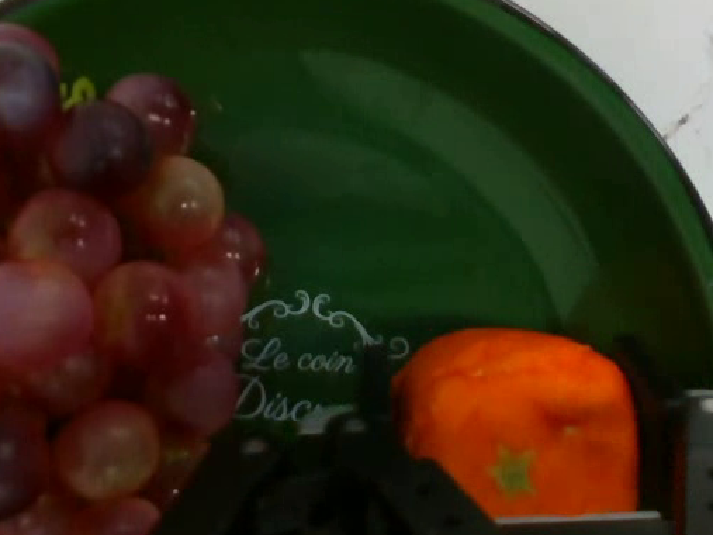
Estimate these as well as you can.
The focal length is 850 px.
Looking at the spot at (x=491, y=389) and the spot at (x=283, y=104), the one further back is the spot at (x=283, y=104).
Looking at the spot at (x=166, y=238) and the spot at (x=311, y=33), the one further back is the spot at (x=311, y=33).
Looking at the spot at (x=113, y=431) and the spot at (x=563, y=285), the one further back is the spot at (x=563, y=285).
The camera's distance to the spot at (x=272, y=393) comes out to 21.5 centimetres.
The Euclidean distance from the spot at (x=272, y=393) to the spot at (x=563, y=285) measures 7.9 centimetres.
